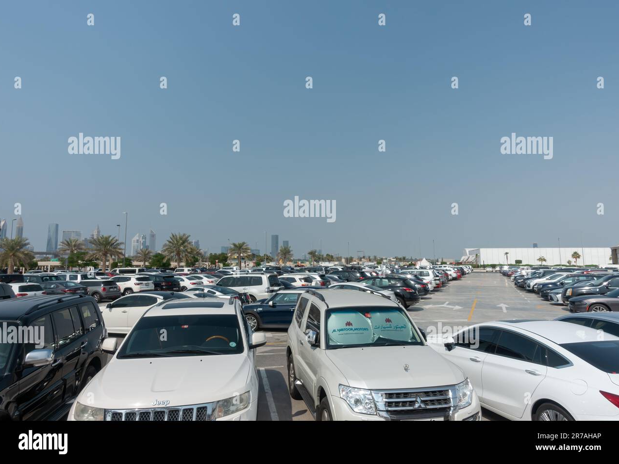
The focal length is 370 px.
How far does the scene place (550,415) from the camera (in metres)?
4.62

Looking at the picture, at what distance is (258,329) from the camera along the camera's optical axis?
43.6 ft

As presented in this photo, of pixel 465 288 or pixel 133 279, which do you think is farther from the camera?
pixel 465 288

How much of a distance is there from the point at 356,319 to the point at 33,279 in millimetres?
28209

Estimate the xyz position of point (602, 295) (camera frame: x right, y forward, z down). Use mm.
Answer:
(11989, 15303, 2600)

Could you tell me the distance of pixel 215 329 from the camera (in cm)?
538

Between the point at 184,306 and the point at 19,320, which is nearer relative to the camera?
the point at 19,320

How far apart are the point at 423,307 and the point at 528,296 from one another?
483 inches

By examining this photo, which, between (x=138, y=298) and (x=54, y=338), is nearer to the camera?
(x=54, y=338)

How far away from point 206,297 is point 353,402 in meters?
4.45

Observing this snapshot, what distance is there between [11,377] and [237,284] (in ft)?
49.6

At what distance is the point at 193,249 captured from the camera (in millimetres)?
71075

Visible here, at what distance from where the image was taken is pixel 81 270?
226 feet

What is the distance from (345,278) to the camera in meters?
32.7

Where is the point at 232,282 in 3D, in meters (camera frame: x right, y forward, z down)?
(-4.01, 19.44, 2.65)

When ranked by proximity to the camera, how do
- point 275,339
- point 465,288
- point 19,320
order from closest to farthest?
1. point 19,320
2. point 275,339
3. point 465,288

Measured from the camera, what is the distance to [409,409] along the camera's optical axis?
158 inches

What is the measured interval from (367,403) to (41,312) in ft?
15.2

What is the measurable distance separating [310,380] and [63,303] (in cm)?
415

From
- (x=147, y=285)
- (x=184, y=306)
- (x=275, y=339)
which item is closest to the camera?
(x=184, y=306)

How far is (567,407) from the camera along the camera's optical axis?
14.3ft

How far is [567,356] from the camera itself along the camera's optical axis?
4782 mm

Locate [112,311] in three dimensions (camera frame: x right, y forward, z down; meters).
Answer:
(-6.78, 12.91, 2.74)
